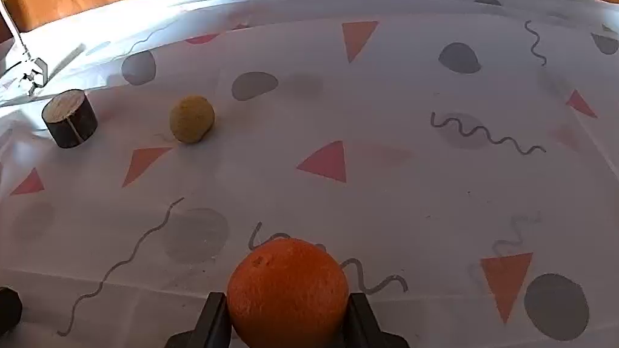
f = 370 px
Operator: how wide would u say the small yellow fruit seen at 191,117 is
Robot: roughly 2.7 cm
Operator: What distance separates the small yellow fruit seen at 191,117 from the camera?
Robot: roughly 19.7 cm
